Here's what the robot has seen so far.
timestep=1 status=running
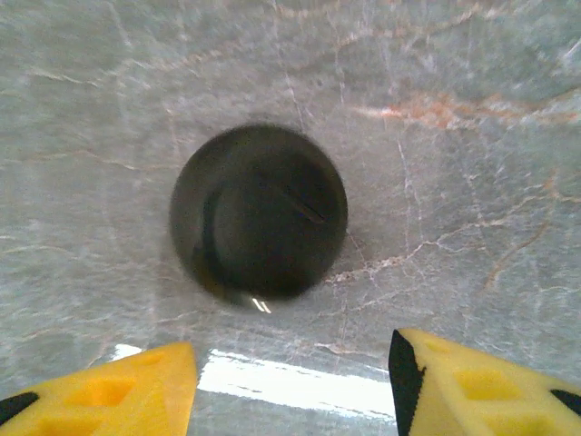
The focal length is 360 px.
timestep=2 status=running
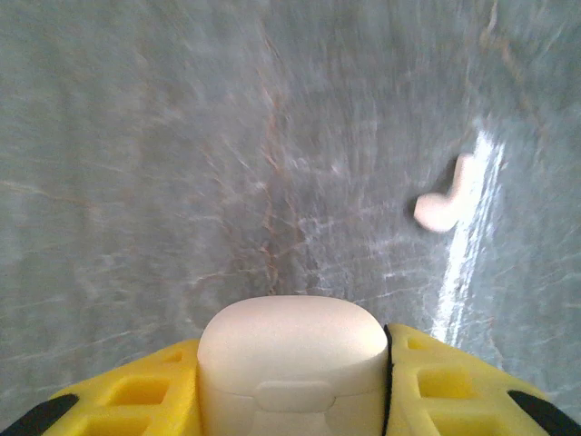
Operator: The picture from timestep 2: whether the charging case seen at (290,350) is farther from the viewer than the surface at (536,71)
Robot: No
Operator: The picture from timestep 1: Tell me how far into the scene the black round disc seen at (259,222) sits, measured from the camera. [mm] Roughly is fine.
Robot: That's 104 mm.
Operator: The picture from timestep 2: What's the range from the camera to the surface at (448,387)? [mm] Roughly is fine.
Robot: Estimated at 70 mm.
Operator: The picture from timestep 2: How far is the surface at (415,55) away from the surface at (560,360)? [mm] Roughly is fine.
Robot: I get 137 mm.
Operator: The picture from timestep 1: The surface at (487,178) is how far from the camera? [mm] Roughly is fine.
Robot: Its depth is about 117 mm.
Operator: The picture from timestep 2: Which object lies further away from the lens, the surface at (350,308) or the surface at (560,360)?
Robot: The surface at (560,360) is the farther one.
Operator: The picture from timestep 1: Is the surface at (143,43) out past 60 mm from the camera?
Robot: Yes
